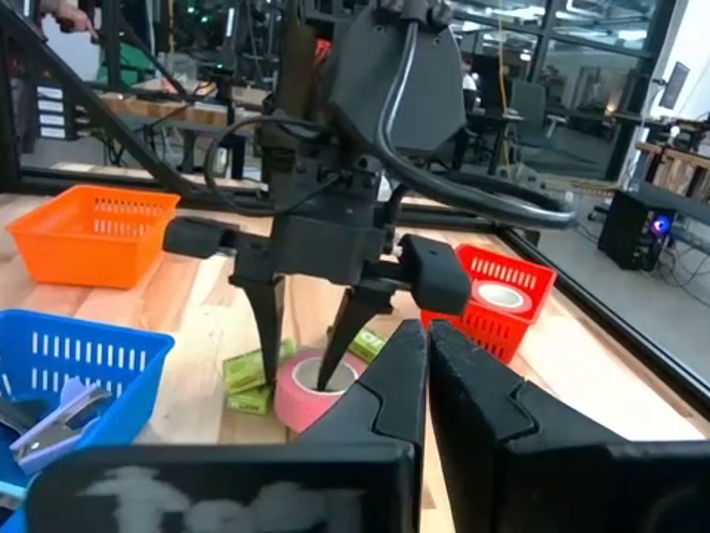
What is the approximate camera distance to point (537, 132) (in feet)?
12.92

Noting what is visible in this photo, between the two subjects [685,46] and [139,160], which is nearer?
[139,160]

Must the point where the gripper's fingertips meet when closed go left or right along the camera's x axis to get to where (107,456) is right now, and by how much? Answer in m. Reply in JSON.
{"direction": "left", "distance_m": 0.036}

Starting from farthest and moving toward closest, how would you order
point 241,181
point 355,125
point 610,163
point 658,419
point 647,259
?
1. point 610,163
2. point 647,259
3. point 241,181
4. point 658,419
5. point 355,125

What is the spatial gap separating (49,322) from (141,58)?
7.424ft

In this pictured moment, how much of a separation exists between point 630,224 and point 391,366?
11.634ft

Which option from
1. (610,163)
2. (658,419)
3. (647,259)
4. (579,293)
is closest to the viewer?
(658,419)

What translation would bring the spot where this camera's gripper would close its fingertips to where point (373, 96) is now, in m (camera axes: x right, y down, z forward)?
(-0.010, -0.094, 0.107)

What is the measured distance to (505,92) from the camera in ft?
10.92

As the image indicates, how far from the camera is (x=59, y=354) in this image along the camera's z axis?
1.086 ft

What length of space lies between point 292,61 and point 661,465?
27.9cm

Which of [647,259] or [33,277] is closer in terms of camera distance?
[33,277]

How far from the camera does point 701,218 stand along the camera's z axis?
2856 mm

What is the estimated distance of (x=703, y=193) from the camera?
3.26 metres

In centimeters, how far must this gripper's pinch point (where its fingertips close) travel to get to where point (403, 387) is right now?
3.7

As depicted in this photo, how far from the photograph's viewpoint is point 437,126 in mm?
222

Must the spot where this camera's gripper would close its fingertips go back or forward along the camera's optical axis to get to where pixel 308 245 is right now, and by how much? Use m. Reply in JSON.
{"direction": "forward", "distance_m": 0.150}

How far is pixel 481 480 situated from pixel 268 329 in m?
0.26

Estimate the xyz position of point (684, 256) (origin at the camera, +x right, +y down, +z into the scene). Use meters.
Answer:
(2.244, -0.066, 3.111)

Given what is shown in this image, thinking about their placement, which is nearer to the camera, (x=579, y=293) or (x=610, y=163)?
(x=579, y=293)

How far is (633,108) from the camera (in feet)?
12.16

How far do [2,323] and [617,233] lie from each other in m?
3.54

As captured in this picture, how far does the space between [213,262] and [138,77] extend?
1.97 meters

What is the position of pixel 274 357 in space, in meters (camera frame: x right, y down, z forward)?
(-0.053, 0.061, 0.328)

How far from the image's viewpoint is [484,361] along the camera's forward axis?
0.08 m

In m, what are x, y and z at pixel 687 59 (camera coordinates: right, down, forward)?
(2.483, -1.545, 3.399)

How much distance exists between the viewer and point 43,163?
2.513 ft
